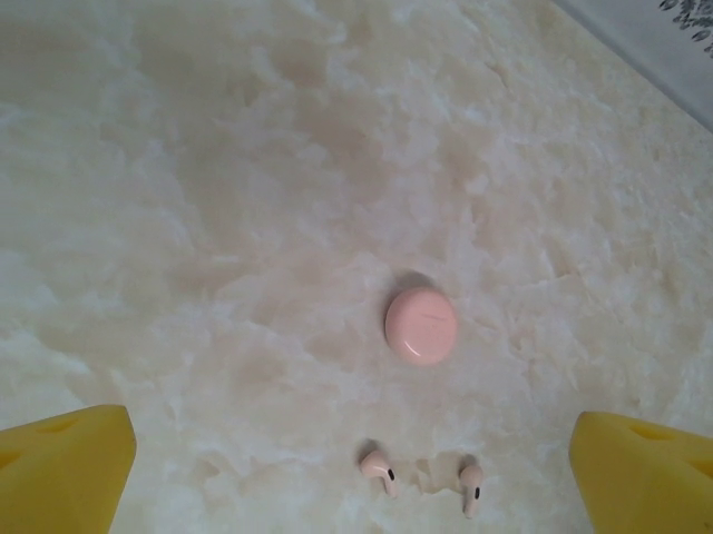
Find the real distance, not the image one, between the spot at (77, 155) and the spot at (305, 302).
13.8 centimeters
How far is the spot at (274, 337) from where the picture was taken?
24.4 centimeters
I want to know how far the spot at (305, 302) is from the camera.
25.5 centimeters
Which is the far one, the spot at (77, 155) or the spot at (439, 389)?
the spot at (439, 389)
